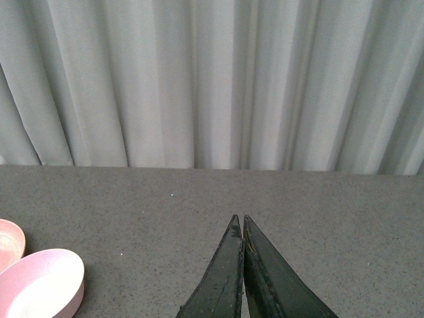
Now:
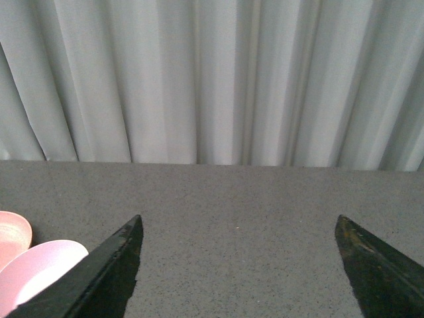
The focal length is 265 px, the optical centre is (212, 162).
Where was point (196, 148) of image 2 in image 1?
[194, 152]
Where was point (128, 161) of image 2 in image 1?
[124, 165]
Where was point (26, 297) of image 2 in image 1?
[19, 310]
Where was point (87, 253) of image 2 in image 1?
[81, 262]
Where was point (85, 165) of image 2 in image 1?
[80, 170]
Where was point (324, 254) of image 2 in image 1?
[323, 261]
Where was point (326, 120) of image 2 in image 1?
[325, 124]
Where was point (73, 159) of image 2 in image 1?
[69, 163]
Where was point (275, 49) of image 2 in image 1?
[273, 52]
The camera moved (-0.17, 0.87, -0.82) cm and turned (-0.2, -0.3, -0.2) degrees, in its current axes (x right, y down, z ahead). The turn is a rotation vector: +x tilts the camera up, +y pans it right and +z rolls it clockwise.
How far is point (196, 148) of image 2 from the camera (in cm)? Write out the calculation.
Same point in image 1: (194, 152)
Lens distortion: small
Without the rotation = (194, 152) rotated by (0.2, 0.3, 0.2) degrees = (195, 151)
Parallax in y = 151 − 148 = 3 px, too small to triangulate
Depth ≈ 69.7 cm
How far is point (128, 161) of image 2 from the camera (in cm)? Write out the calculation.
Same point in image 1: (124, 165)
Lens distortion: small
Without the rotation = (124, 165) rotated by (0.2, 0.3, 0.2) degrees = (126, 164)
Parallax in y = 164 − 161 = 3 px, too small to triangulate
Depth ≈ 70.9 cm
